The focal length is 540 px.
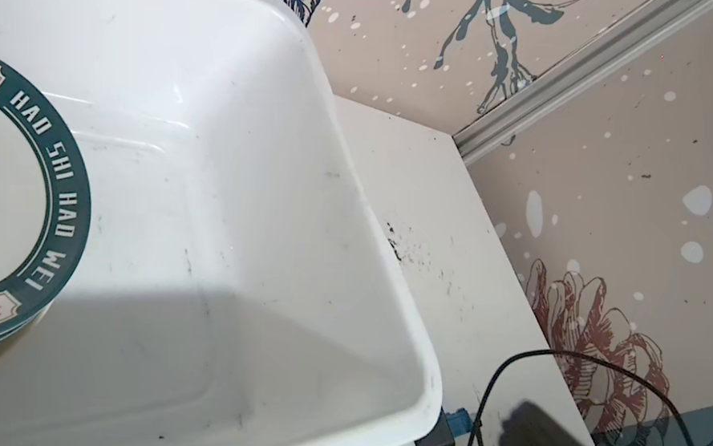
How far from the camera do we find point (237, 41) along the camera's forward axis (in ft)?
1.404

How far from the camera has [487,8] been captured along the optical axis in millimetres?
728

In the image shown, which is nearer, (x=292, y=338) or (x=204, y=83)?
(x=292, y=338)

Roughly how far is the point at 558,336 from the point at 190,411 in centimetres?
65.3

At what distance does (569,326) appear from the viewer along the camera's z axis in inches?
35.24

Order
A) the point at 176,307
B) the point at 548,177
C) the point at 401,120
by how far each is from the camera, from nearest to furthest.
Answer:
the point at 176,307
the point at 401,120
the point at 548,177

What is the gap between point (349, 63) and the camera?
72.4 cm

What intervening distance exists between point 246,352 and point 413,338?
0.465 ft

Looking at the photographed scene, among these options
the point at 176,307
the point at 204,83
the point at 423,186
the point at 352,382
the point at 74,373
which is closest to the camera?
the point at 74,373

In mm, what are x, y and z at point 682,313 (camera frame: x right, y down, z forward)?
(390, 93, 808)

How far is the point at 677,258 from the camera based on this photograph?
0.812 m

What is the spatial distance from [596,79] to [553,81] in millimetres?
55

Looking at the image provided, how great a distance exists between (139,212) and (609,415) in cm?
70.5

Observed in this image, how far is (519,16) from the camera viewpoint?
30.04 inches

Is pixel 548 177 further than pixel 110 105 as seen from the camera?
Yes

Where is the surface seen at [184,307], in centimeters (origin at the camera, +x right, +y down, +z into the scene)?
(-13.3, 6.0, 41.1)

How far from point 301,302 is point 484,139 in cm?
64.5

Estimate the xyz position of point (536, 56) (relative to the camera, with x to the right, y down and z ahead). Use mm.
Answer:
(260, -237, 857)

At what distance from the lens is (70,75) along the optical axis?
38.0cm

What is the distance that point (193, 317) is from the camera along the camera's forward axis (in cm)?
41.6

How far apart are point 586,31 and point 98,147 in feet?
2.359

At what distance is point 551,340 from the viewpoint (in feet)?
2.994

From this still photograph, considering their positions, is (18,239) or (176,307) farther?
(176,307)
